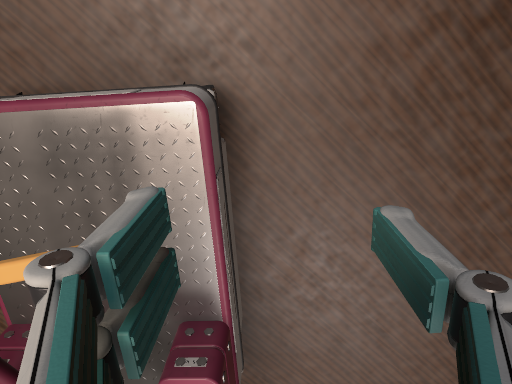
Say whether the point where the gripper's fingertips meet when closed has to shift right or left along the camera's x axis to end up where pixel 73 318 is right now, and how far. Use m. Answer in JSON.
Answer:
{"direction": "left", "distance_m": 0.041}

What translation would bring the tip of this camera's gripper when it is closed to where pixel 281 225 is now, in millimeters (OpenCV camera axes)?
(63, 70, 853)

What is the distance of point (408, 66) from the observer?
0.82 metres

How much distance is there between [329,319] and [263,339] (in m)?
0.22

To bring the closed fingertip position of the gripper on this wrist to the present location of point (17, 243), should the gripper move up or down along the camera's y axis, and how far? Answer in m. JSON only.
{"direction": "down", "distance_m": 0.088}

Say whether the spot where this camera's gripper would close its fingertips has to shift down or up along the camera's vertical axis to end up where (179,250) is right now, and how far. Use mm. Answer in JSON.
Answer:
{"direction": "down", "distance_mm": 100}

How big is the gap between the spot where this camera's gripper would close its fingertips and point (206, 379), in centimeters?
63.5

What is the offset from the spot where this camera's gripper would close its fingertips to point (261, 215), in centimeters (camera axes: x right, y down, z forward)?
(0.9, 4.2, 84.5)

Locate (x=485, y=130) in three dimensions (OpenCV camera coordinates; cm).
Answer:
(54.7, -14.7, 86.2)

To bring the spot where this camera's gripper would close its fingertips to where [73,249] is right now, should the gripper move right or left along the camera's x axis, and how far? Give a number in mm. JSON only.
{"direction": "left", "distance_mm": 53}

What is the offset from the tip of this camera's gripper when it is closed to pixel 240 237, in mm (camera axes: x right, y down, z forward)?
(-49, 105, 873)

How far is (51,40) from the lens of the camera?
2.746 ft

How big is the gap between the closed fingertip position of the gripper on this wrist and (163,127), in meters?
0.57

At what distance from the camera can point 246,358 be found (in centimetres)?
116.9

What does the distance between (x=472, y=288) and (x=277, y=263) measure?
95.8 cm

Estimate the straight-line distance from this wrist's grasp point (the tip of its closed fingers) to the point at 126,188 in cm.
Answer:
62.9

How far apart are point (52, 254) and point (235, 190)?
86.2 cm

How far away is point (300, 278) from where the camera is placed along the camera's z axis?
3.426 feet

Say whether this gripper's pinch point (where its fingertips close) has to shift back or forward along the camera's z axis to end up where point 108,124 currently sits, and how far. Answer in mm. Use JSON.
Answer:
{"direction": "forward", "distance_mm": 528}

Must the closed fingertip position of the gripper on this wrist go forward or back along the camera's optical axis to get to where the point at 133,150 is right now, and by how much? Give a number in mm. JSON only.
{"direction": "forward", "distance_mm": 544}
